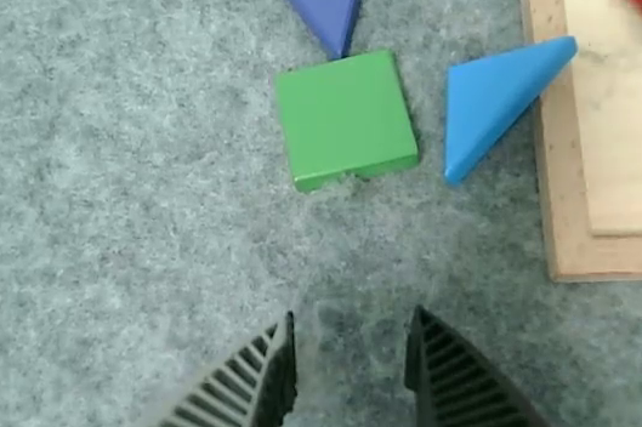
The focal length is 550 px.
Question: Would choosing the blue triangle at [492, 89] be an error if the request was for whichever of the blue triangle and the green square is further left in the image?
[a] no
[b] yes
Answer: b

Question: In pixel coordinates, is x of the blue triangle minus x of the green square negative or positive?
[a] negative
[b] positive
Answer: b

